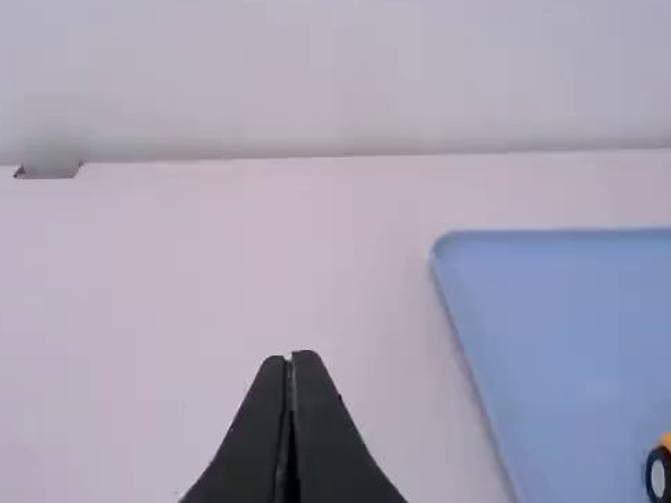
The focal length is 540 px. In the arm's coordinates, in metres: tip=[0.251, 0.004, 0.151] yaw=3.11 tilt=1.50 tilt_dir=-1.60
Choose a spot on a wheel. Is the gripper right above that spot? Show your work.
Wheel: pixel (662, 480)
Going straight down, the gripper lands: below the picture
Error right in the picture ≈ 0.180 m
Error up in the picture ≈ 0.092 m
Picture right, in the arm's axes = (cos(yaw), sin(yaw)) = (cos(3.11), sin(3.11)) = (-1.000, 0.032)
Picture up, in the arm's axes = (-sin(yaw), cos(yaw)) = (-0.032, -1.000)
Move = error right × picture right + error up × picture up = 0.180 × (-1.000, 0.032) + 0.092 × (-0.032, -1.000) = (-0.183, -0.086) m
Goal = tip + move = (0.251, 0.004) + (-0.183, -0.086) = (0.068, -0.082) m
Distance to move = √((-0.183)² + (-0.086)²) = 0.202 m
Lined up (within 0.02 m)? 0.202 ≥ 0.02, so no
